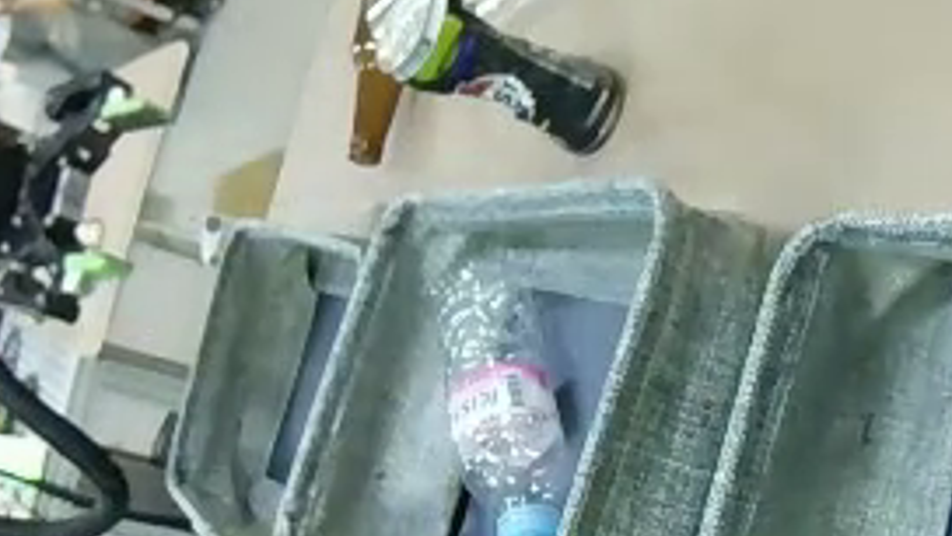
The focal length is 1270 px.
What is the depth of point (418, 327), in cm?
72.8
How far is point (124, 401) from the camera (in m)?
2.584
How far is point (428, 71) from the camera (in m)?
0.667
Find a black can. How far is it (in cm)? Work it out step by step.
Location: (432, 43)
Opposite edges: (376, 14), (614, 126)
Apparent size = √((614 - 376)² + (126 - 14)²) = 263 px
Real size ≈ 14.8 cm
Distance from the camera = focal length × real size / apparent size = 1270 × 14.8 / 263 = 71.5 cm
